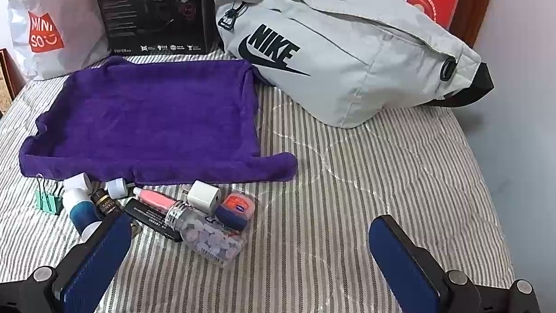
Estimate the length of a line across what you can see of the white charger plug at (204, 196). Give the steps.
True size ≈ 3.3 cm
Endpoints: (189, 189), (217, 203)
Apparent size = √((217 − 189)² + (203 − 189)²) = 31 px
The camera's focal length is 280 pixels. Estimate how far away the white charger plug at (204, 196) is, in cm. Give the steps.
Distance = focal length × true size ÷ apparent size = 280 × 3.3 ÷ 31 = 29.8 cm
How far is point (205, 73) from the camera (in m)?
0.435
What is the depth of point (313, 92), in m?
0.366
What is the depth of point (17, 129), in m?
0.385
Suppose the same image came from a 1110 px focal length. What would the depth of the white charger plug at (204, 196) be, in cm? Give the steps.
Distance = focal length × true size ÷ apparent size = 1110 × 3.3 ÷ 31 = 118.2 cm
